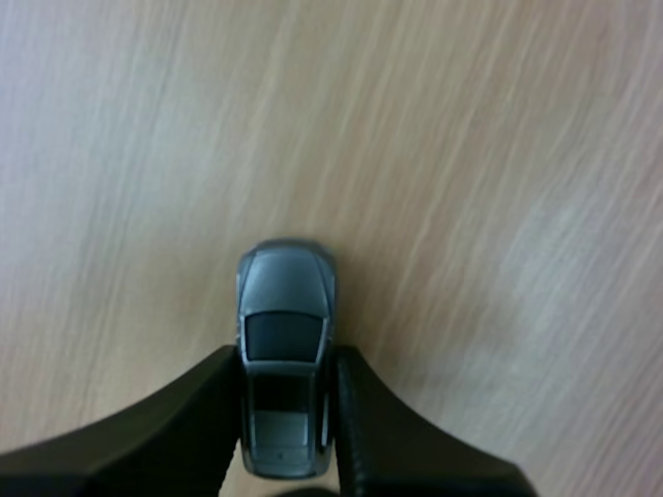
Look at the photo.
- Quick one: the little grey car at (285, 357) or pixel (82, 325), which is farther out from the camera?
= pixel (82, 325)
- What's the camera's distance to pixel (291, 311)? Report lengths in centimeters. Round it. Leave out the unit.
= 10
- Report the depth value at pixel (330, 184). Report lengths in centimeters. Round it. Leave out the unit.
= 10
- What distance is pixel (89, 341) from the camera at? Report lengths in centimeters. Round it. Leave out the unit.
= 12
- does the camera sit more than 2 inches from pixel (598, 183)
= yes
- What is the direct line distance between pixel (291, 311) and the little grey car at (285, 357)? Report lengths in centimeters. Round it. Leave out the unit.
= 1
